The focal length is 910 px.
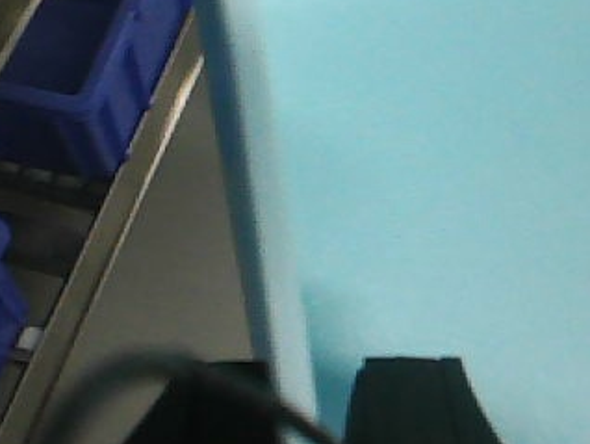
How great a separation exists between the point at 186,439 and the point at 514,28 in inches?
5.68

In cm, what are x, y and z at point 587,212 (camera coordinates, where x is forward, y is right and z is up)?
(19.1, 6.1, 0.2)

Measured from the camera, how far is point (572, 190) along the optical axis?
193 millimetres

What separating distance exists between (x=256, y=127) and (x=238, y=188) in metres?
0.011

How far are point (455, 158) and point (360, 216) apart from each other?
0.98 inches

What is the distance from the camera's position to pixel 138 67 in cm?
85.5

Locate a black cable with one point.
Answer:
[320,443]

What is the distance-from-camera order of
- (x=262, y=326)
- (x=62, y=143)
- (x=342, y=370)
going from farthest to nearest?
1. (x=62, y=143)
2. (x=342, y=370)
3. (x=262, y=326)

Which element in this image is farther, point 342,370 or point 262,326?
point 342,370

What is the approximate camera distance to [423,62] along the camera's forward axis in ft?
0.662

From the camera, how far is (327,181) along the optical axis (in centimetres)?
19.2

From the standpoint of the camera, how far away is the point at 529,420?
170mm

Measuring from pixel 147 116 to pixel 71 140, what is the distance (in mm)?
102

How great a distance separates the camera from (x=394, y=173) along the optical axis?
191mm

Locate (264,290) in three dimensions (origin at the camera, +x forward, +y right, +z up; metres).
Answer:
(0.097, -0.003, -0.007)

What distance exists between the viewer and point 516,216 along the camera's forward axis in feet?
0.619

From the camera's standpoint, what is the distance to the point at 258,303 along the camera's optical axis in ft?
0.336

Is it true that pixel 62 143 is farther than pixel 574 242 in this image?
Yes

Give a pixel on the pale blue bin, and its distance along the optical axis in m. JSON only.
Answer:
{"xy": [568, 125], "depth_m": 0.199}
